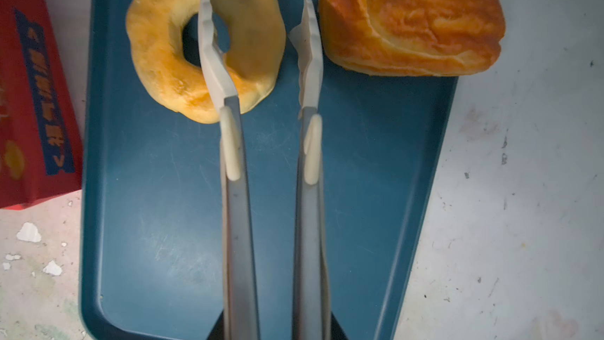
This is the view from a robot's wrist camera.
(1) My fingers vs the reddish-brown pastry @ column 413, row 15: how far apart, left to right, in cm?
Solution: 8.3 cm to the right
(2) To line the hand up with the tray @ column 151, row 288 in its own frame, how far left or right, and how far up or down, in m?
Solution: 0.106 m to the left, then 0.088 m down
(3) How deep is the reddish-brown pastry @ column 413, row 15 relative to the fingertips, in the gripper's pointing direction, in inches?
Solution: 3.9 in
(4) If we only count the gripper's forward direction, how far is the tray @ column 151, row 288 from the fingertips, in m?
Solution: 0.087 m
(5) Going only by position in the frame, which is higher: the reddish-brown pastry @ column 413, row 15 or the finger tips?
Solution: the reddish-brown pastry @ column 413, row 15
